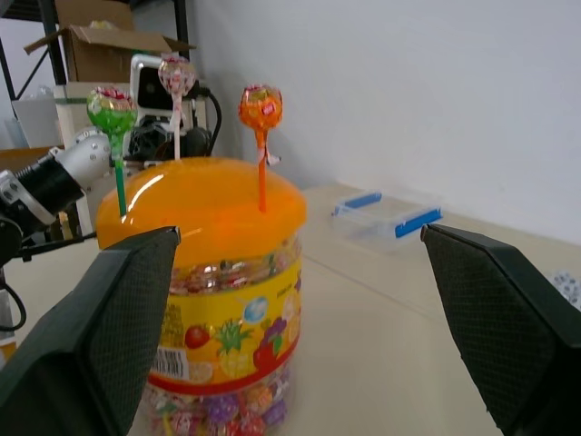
Operator: Which of the point at column 152, row 343 and the point at column 146, row 123 is at the front, depth-wise?
Options: the point at column 146, row 123 | the point at column 152, row 343
Robot: the point at column 152, row 343
Operator: Need the farther of the point at column 171, row 213 and the point at column 271, row 385 from the camera.
Options: the point at column 171, row 213 | the point at column 271, row 385
Robot: the point at column 271, row 385
Operator: The point at column 171, row 213 and the point at column 271, row 385: distance?
Options: 267 millimetres | 135 millimetres | 190 millimetres
Robot: 135 millimetres
Operator: Give me the range from the camera to the point at column 132, row 114.
Options: 187 millimetres | 130 millimetres
Robot: 187 millimetres
Operator: Camera distance of the point at column 203, row 270?
Options: 51 millimetres | 98 millimetres | 188 millimetres | 358 millimetres
Robot: 188 millimetres
